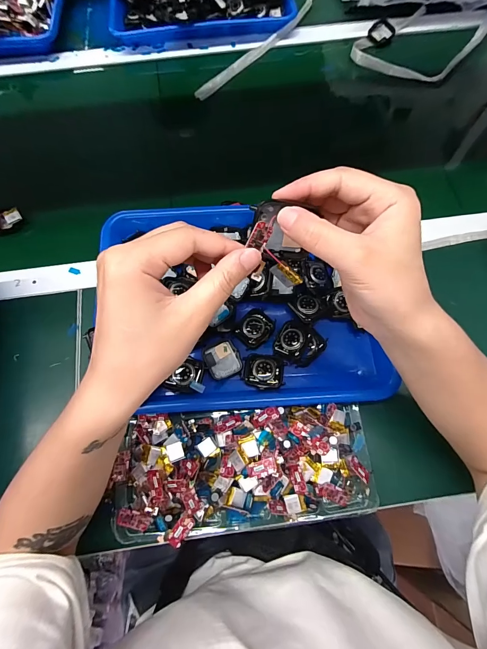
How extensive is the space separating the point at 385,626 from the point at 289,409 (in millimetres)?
182

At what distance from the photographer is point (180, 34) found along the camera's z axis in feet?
1.87

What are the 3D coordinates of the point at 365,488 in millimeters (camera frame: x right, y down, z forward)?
(121, 163, 320)

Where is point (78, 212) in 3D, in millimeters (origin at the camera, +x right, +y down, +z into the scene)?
(-465, -314, 909)

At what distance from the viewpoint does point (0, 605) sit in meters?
0.22

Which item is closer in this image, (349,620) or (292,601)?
(349,620)

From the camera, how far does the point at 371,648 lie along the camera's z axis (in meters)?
0.22

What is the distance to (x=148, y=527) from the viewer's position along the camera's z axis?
31.9cm

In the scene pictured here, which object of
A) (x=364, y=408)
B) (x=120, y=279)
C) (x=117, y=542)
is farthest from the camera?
(x=364, y=408)

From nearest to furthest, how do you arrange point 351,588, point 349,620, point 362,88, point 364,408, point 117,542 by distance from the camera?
point 349,620
point 351,588
point 117,542
point 364,408
point 362,88

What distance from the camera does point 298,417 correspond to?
333mm

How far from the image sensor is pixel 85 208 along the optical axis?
92.8cm

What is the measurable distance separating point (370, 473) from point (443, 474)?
7.3 centimetres

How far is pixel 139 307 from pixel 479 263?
436mm

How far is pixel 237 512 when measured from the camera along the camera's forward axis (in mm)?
327

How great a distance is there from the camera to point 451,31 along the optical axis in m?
0.58

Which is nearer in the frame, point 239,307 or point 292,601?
point 292,601

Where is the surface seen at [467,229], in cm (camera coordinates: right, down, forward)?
(29.1, -12.3, 42.0)

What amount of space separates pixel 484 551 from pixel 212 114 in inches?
46.48

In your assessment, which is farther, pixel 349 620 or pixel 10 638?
pixel 349 620

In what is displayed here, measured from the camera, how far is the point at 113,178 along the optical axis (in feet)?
3.19

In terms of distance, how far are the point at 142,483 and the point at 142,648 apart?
0.12 meters

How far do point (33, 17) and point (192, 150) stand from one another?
1.790 feet
